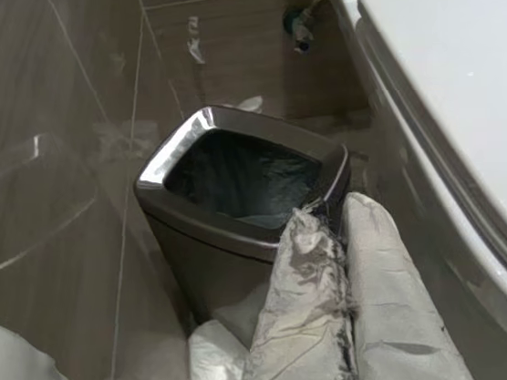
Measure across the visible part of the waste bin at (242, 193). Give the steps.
Actual span ≈ 25.5 cm
Edges: (178, 280), (294, 126)
Span in the image = √((294 − 178)² + (280 − 126)²) = 193 px
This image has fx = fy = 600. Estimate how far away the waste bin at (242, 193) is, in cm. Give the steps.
Depth = focal length × actual span ÷ span in the image = 600 × 25.5 ÷ 193 = 79.3 cm
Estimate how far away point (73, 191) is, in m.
0.575
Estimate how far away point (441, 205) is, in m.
0.493
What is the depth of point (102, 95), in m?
0.705
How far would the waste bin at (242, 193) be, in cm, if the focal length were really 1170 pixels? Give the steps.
Depth = focal length × actual span ÷ span in the image = 1170 × 25.5 ÷ 193 = 154.6 cm
